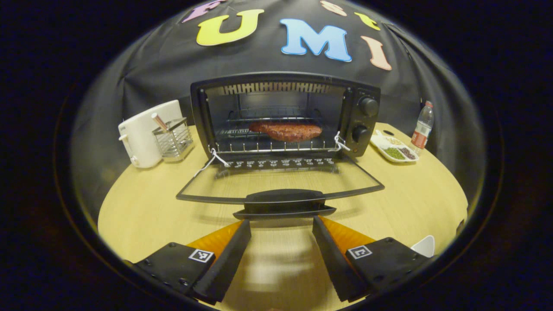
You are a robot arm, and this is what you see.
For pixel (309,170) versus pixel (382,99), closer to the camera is pixel (309,170).
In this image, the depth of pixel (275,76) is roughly eighteen centimetres.
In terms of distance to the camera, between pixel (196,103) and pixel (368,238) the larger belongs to pixel (196,103).
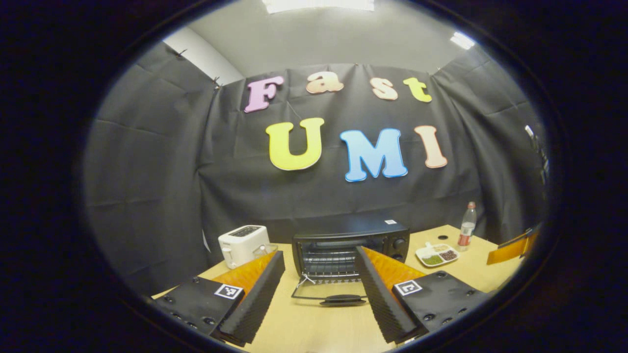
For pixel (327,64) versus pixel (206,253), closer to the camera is pixel (206,253).
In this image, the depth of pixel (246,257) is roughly fifty centimetres.
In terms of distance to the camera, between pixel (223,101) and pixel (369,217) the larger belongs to pixel (223,101).
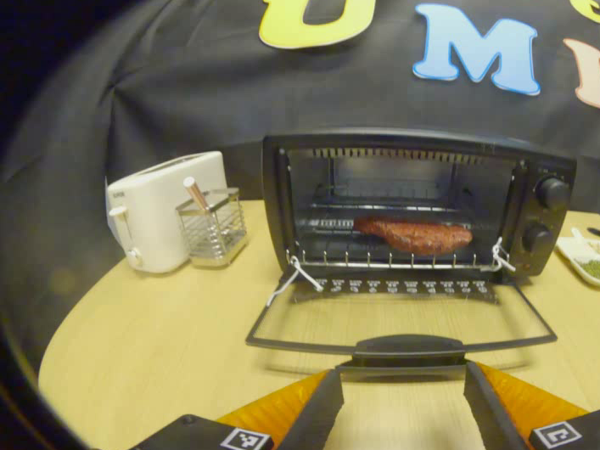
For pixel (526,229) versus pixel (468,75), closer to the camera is pixel (526,229).
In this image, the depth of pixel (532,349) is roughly seventeen centimetres.
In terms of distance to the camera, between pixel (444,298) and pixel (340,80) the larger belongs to pixel (340,80).
